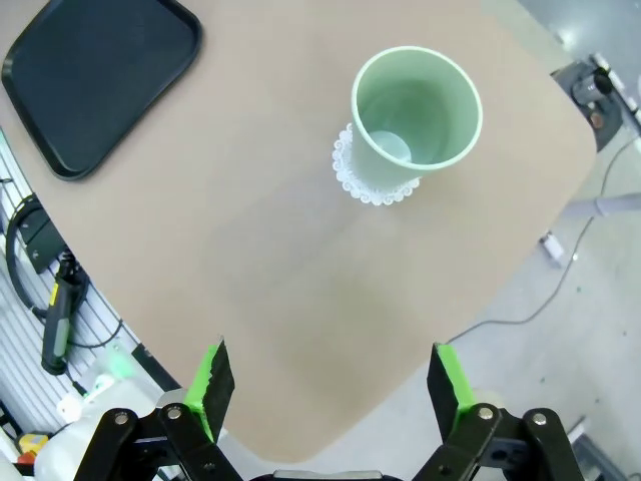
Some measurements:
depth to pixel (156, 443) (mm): 91
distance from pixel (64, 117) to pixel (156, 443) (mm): 472
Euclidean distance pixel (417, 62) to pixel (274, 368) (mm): 322
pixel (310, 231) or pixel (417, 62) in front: pixel (417, 62)
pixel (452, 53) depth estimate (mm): 368
